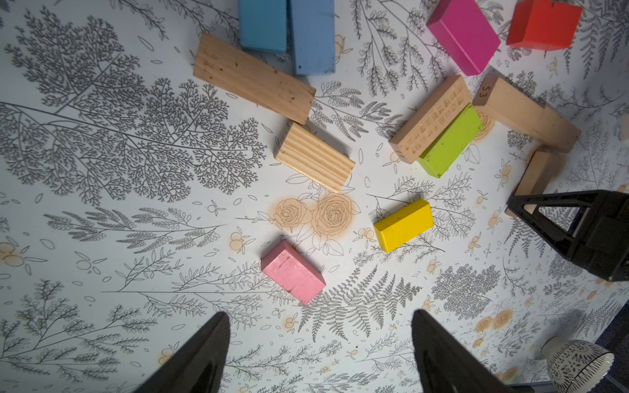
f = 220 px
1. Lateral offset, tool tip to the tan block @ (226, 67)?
0.056m left, more or less.
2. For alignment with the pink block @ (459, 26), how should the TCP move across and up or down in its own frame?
The gripper should go 0.108m right and 0.120m up.
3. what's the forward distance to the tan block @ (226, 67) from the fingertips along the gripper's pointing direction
0.092m ahead.
